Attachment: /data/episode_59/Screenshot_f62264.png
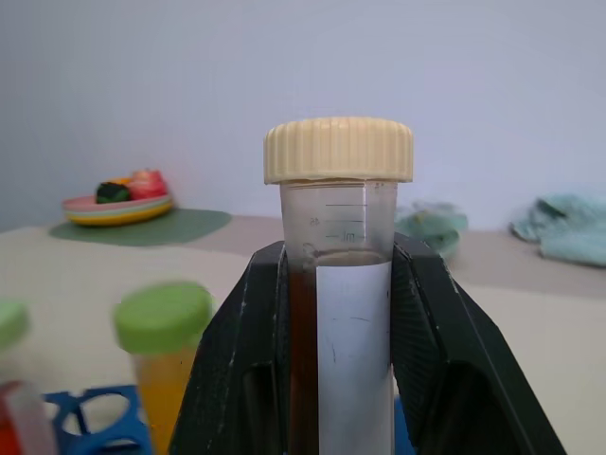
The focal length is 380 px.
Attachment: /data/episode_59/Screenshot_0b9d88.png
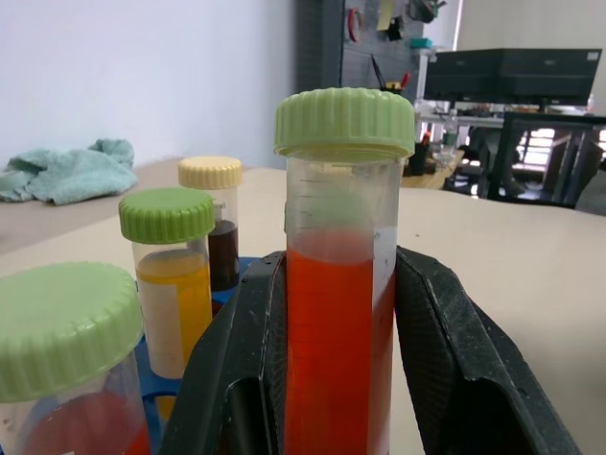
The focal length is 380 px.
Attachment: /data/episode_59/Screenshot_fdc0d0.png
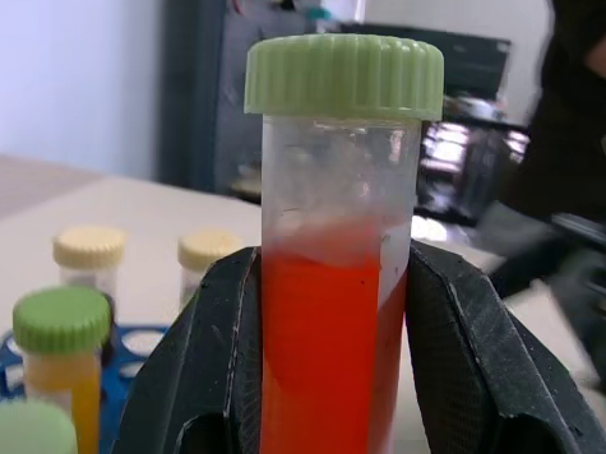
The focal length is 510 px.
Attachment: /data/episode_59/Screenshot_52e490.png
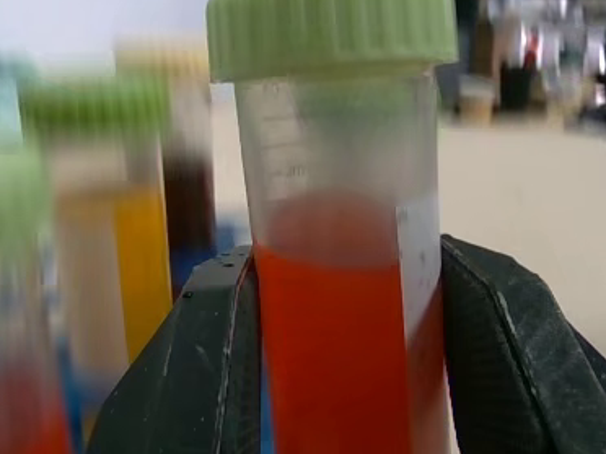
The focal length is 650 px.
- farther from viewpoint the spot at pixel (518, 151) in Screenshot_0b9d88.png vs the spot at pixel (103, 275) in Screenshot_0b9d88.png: The spot at pixel (518, 151) in Screenshot_0b9d88.png
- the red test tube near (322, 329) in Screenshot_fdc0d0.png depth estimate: 8.4cm
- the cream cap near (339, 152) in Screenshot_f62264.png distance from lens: 7.2cm
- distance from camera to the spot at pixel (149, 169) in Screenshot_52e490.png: 14.8cm
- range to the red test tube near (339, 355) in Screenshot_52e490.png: 8.3cm
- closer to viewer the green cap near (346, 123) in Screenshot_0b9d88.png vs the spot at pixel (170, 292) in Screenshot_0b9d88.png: The green cap near (346, 123) in Screenshot_0b9d88.png
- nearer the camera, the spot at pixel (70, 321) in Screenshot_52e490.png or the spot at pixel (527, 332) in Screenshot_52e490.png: The spot at pixel (527, 332) in Screenshot_52e490.png
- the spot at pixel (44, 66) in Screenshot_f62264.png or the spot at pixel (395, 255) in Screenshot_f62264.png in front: The spot at pixel (395, 255) in Screenshot_f62264.png
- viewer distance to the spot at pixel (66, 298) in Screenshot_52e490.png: 15.8cm
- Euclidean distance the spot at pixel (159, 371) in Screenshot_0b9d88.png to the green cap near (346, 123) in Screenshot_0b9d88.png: 13.3cm
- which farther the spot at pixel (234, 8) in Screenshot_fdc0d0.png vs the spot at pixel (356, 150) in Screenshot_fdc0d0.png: The spot at pixel (234, 8) in Screenshot_fdc0d0.png
